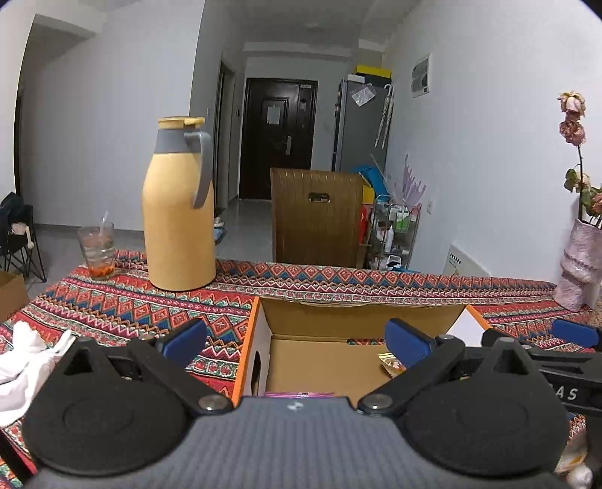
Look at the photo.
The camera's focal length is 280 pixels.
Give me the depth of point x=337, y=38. around 3.27 m
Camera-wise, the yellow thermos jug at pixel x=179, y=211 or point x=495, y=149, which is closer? the yellow thermos jug at pixel x=179, y=211
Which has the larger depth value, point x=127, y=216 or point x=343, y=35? point x=343, y=35
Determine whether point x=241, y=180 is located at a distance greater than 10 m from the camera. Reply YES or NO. NO
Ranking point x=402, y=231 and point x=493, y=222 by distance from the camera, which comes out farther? point x=402, y=231
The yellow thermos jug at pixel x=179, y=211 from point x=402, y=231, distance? around 1.76 m
